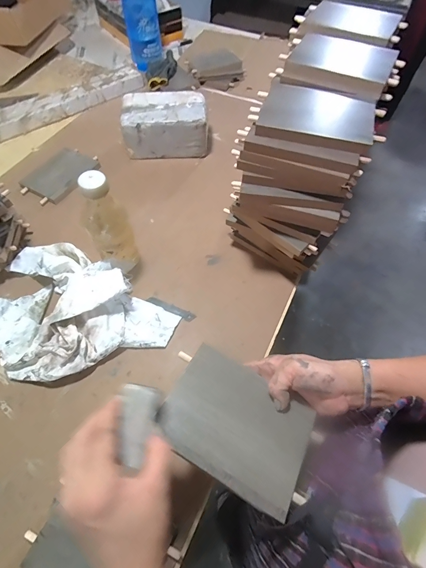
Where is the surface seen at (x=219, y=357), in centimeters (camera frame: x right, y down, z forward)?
(0.8, 8.8, 35.4)

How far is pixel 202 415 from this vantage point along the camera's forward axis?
311 millimetres

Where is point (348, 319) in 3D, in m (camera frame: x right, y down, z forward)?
(0.682, 0.178, 1.479)

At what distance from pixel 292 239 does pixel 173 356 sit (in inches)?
11.06

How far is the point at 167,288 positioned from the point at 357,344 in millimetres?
1205

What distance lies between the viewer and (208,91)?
36.77 inches

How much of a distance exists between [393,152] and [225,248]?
2.064 meters

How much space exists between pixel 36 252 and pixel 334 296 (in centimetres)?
135.3

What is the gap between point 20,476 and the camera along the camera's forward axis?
0.414 m

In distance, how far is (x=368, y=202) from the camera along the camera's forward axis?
2070 millimetres

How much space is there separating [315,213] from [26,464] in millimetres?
558

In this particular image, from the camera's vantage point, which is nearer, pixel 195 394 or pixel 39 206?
pixel 195 394

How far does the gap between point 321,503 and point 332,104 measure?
48.7 cm

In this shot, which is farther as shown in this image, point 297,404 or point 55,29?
point 55,29

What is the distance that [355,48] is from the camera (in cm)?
48.2

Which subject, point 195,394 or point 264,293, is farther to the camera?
point 264,293

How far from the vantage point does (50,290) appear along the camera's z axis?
0.554 metres

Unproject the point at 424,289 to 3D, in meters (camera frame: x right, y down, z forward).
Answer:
(1.167, 0.030, 1.624)

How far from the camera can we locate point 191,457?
0.938 ft

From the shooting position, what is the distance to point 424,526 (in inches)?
7.09

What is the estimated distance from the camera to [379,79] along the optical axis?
43.1 centimetres

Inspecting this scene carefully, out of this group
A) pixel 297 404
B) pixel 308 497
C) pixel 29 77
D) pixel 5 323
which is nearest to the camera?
pixel 308 497

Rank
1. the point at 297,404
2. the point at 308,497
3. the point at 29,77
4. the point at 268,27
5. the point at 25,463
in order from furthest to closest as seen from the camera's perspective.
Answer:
the point at 268,27 > the point at 29,77 > the point at 25,463 > the point at 297,404 > the point at 308,497
